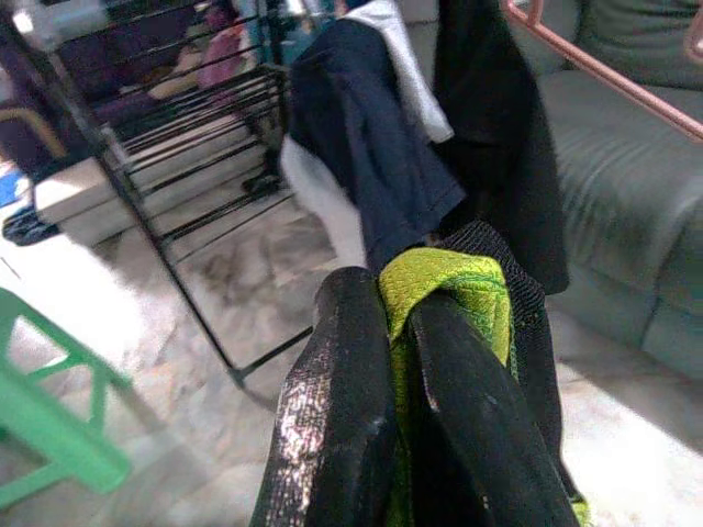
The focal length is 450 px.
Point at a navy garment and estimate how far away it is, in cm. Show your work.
Pixel: (347, 120)
Opposite edges: (312, 46), (426, 234)
Span in the image = sqrt((426 - 312)**2 + (234 - 46)**2) = 220 px
Actual span ~ 21.6 cm
Depth = focal length * actual span / span in the image = 450 * 21.6 / 220 = 44.2 cm
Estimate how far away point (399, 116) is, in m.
0.439
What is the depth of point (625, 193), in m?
0.643
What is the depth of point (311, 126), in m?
0.473
